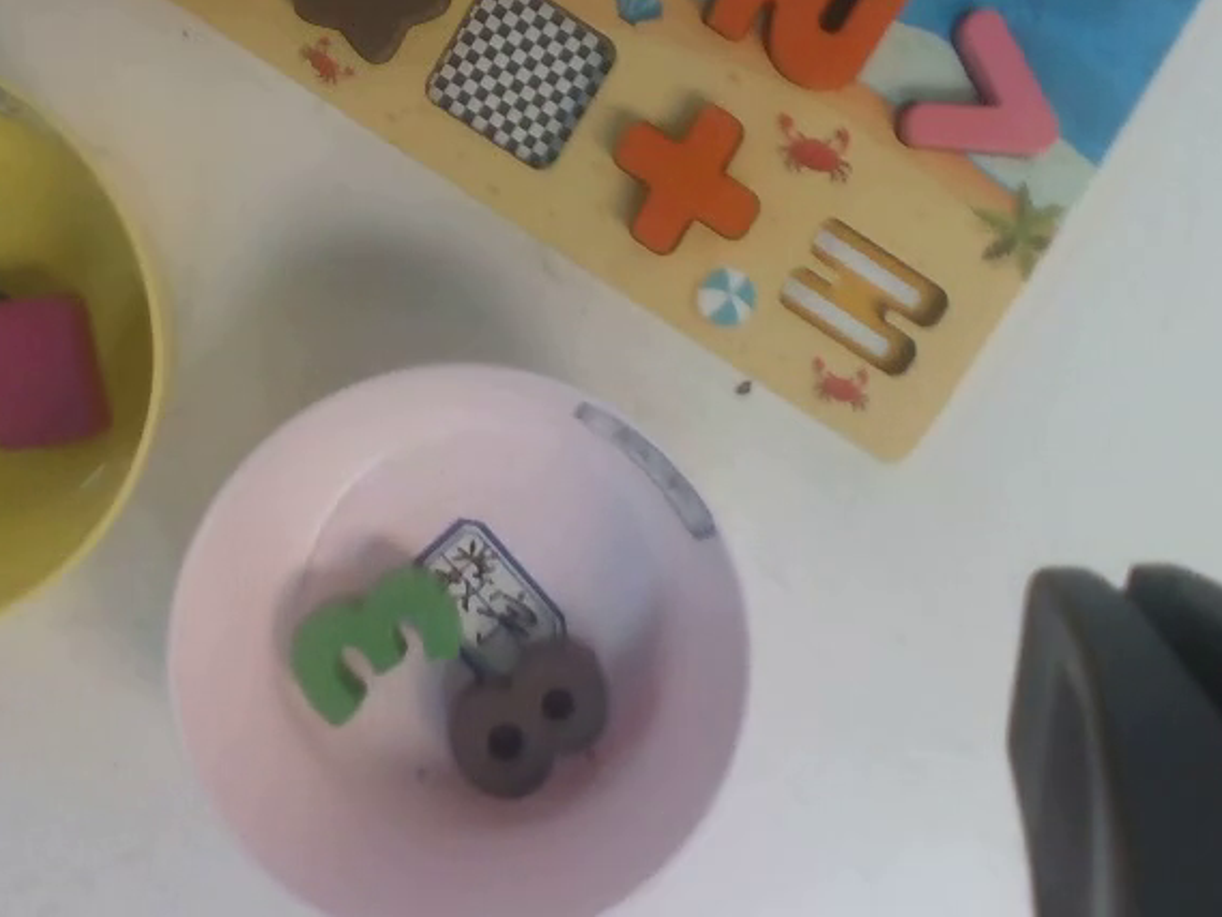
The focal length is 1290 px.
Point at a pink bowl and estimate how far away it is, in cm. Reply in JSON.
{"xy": [651, 533], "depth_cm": 31.3}
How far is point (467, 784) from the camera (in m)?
0.313
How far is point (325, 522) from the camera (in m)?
0.312
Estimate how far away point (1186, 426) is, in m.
0.321
